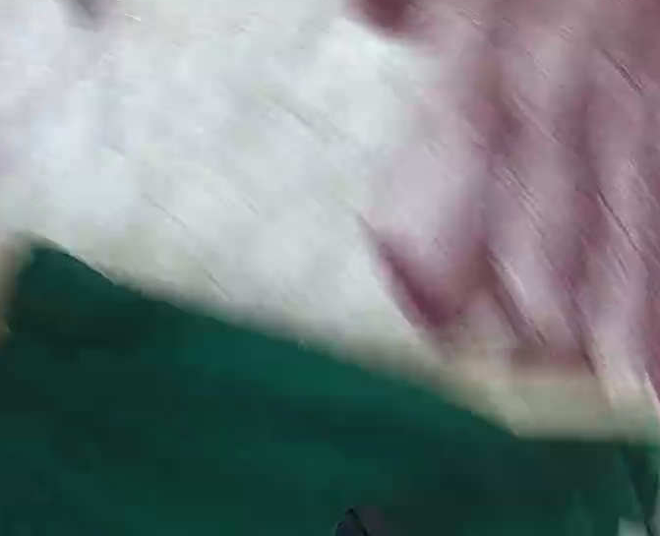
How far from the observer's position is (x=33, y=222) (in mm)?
310

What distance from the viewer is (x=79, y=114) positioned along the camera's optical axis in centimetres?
31.5

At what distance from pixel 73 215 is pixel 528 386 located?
24.6 cm

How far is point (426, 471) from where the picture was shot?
0.26 m

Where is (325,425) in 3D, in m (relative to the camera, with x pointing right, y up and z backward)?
(-0.001, -0.069, -0.265)

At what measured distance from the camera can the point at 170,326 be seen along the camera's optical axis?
280 millimetres

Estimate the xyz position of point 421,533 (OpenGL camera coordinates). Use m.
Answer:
(0.045, -0.113, -0.248)

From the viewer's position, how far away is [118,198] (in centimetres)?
30.1

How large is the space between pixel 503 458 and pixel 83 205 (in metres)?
0.25

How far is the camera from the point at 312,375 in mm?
271

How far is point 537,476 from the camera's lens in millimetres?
253

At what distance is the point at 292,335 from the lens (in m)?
0.28

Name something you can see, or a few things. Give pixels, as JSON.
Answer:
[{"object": "green garment", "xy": [207, 474]}]
